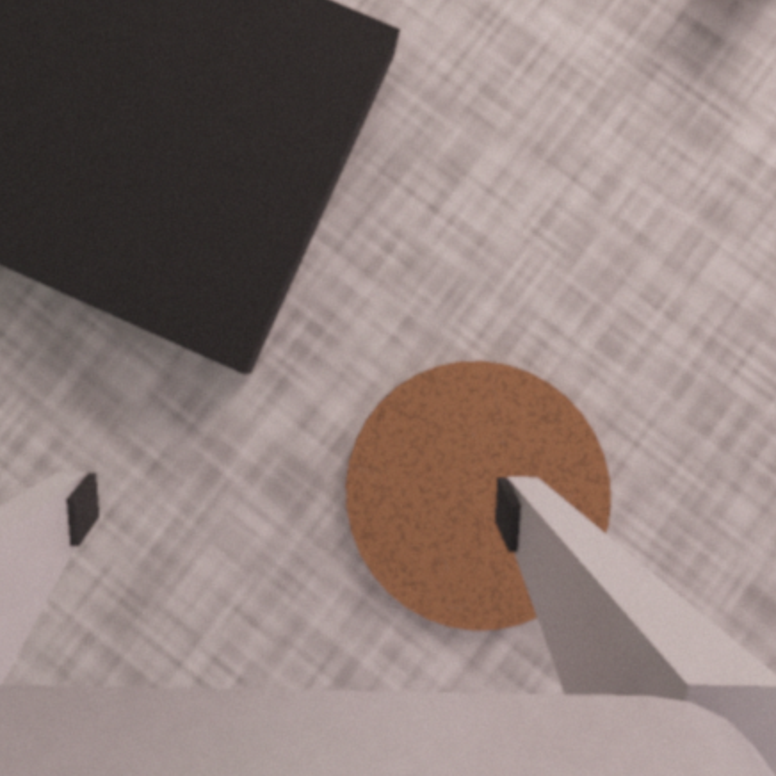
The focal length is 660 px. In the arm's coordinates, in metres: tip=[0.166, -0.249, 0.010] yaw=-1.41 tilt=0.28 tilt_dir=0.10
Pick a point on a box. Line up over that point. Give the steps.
Box: pixel (121, 116)
Going straight down, the gripper lands at: (306, 452)
Error right in the picture ≈ -0.063 m
Error up in the picture ≈ 0.118 m
Picture right, in the arm's axes = (cos(yaw), sin(yaw)) = (cos(-1.41), sin(-1.41)) = (0.160, -0.987)
Picture up, in the arm's axes = (-sin(yaw), cos(yaw)) = (0.987, 0.160)
Move = error right × picture right + error up × picture up = -0.063 × (0.160, -0.987) + 0.118 × (0.987, 0.160) = (0.106, 0.081) m
Goal = tip + move = (0.166, -0.249) + (0.106, 0.081) = (0.272, -0.168) m
Distance to move = √(0.106² + 0.081²) = 0.133 m
Already lined up (within 0.02 m)? 0.133 ≥ 0.02, so no
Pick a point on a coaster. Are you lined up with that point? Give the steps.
Coaster: pixel (449, 486)
Going straight down, the gripper lands at: (306, 452)
Error right in the picture ≈ 0.052 m
Error up in the picture ≈ -0.011 m
Picture right, in the arm's axes = (cos(yaw), sin(yaw)) = (cos(-1.41), sin(-1.41)) = (0.160, -0.987)
Picture up, in the arm's axes = (-sin(yaw), cos(yaw)) = (0.987, 0.160)
Move = error right × picture right + error up × picture up = 0.052 × (0.160, -0.987) + (-0.011) × (0.987, 0.160) = (-0.003, -0.053) m
Goal = tip + move = (0.166, -0.249) + (-0.003, -0.053) = (0.163, -0.302) m
Distance to move = √((-0.003)² + (-0.053)²) = 0.053 m
Lined up (within 0.02 m)? 0.053 ≥ 0.02, so no
